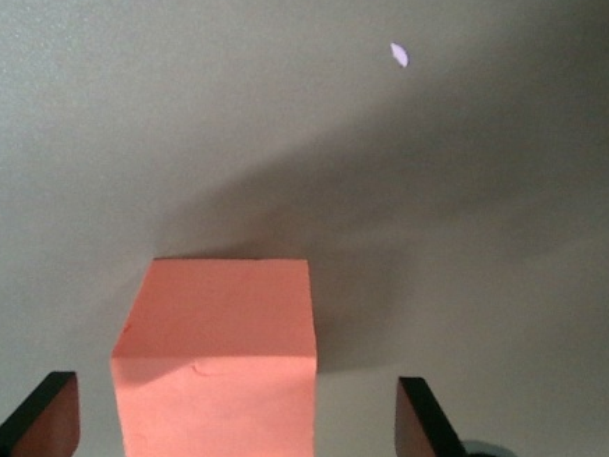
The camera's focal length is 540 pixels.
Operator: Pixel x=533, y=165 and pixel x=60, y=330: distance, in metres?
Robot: 0.201
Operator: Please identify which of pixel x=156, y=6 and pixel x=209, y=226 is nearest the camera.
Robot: pixel x=156, y=6
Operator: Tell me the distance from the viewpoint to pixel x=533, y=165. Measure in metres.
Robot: 0.202
